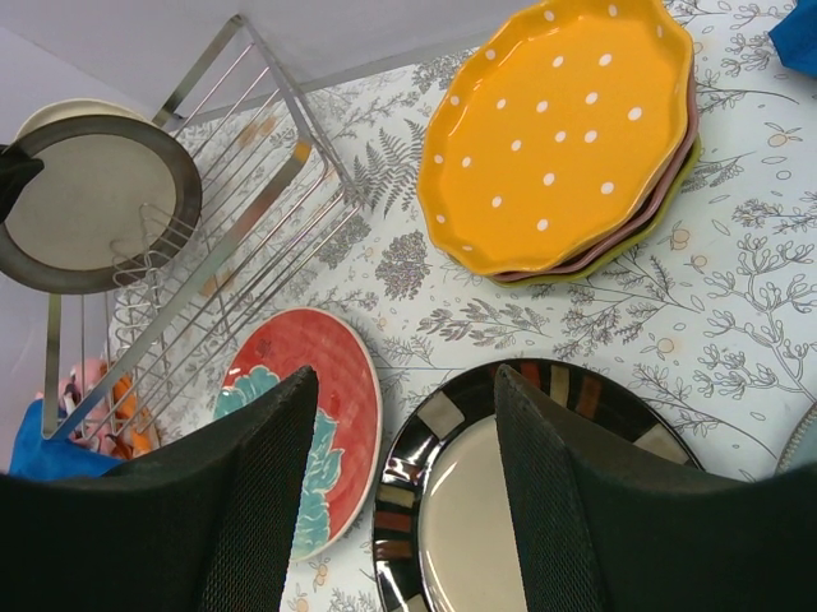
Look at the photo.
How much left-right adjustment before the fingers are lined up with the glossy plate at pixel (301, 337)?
Probably 9.8 cm left.

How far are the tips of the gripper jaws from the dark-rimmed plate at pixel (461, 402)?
That's about 20.5 cm.

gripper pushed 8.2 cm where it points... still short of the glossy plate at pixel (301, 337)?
Yep

